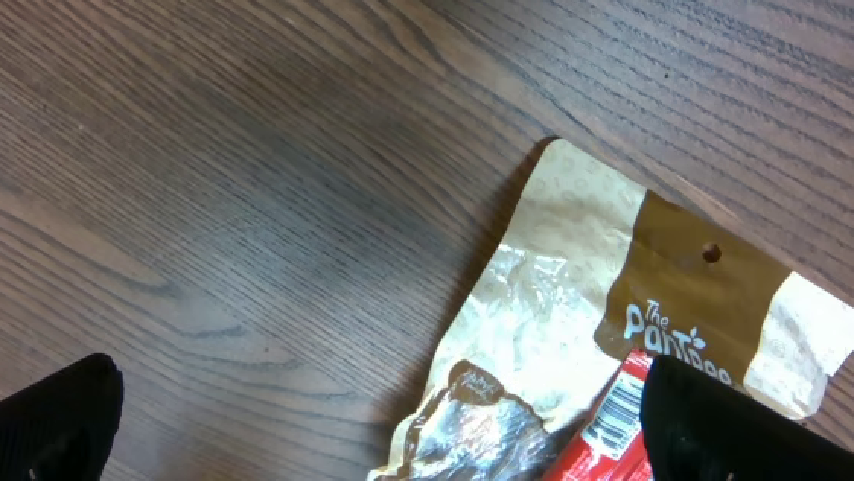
In this shot from the gripper camera, is the packet located at (x=618, y=276) misaligned by more than 45 mm from the direction the gripper points? True or false? Answer: true
In the camera image, which side of the barcode located at (x=611, y=433) is the hand on: right or left? Answer: left
In the picture, does the path from the packet located at (x=618, y=276) to the barcode located at (x=611, y=433) go down or up? Answer: down
